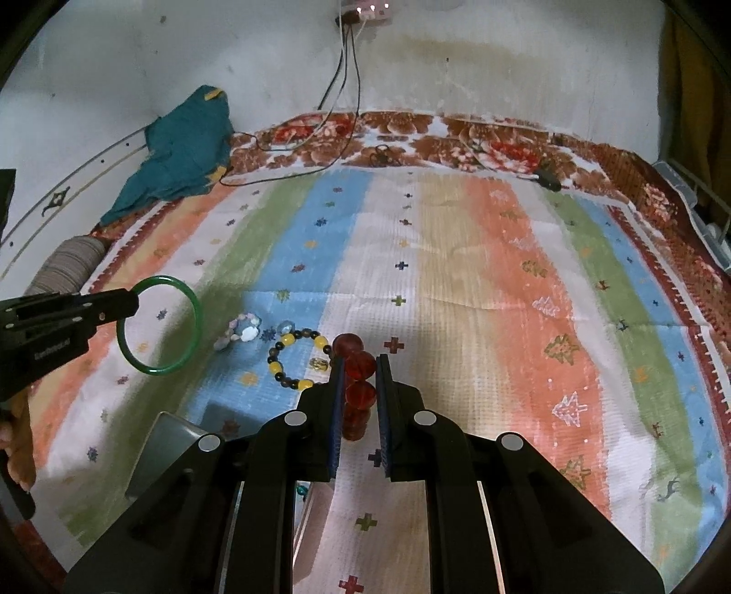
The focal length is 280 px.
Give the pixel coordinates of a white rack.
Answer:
[704,220]

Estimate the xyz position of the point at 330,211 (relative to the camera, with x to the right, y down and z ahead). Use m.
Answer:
(-0.062, -0.154, 0.479)

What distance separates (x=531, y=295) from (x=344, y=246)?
0.868ft

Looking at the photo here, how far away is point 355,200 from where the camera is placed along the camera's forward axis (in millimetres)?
499

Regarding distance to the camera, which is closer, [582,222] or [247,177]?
[582,222]

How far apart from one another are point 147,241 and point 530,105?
1146 mm

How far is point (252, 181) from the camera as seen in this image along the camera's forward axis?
0.627 meters

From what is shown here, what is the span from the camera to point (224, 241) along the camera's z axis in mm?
446

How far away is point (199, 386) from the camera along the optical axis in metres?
0.256

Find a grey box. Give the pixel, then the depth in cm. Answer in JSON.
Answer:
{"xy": [169, 439], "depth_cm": 16.6}

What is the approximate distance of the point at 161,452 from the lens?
6.08 inches

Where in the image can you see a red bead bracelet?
(361, 361)

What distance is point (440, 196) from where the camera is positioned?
49.7 cm

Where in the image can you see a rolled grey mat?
(64, 270)

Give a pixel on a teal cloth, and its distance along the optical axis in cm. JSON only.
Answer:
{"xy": [183, 156], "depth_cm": 64.9}

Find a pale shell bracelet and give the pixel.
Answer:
(238, 331)

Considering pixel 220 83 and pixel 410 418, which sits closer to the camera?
pixel 410 418

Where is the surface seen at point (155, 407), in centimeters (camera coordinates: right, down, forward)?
(-23.4, 12.2, 23.1)

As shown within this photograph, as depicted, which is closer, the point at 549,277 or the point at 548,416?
the point at 548,416

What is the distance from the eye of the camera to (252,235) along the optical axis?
448 millimetres

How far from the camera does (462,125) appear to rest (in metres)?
0.673

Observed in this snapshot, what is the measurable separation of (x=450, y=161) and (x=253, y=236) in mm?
495

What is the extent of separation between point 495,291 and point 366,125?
70.8cm
